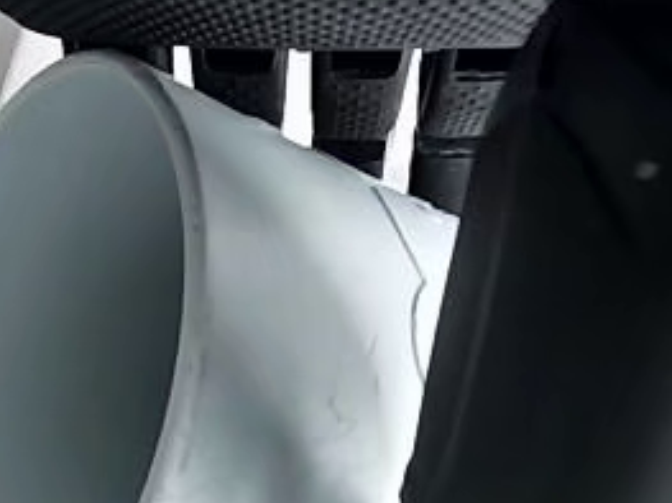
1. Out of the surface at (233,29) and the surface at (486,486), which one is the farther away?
That's the surface at (233,29).
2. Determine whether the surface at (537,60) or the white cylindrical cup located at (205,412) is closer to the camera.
The surface at (537,60) is the nearer one.
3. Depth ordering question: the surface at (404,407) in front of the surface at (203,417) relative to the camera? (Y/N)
N
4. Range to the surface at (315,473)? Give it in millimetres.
The surface at (315,473) sits about 80 millimetres away.
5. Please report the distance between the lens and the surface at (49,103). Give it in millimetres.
That's 100 millimetres.
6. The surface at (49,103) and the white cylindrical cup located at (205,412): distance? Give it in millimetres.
Somewhere around 53 millimetres.
